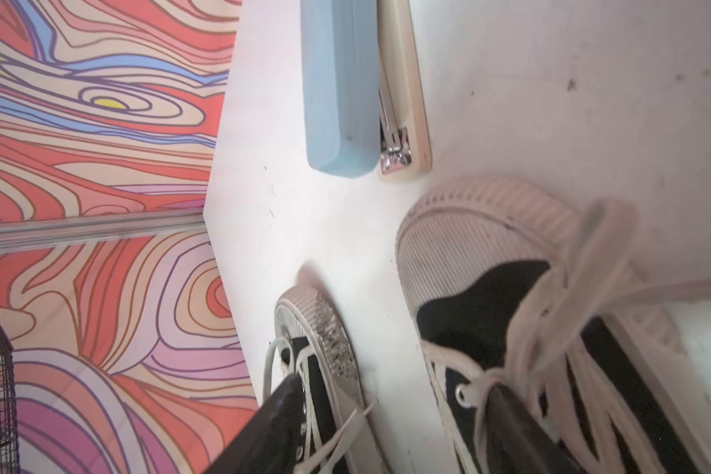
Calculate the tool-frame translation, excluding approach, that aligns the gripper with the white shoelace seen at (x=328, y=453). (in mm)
50 mm to the left and 154 mm down
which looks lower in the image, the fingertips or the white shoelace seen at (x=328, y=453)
the white shoelace seen at (x=328, y=453)
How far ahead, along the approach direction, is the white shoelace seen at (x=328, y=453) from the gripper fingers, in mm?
60 mm
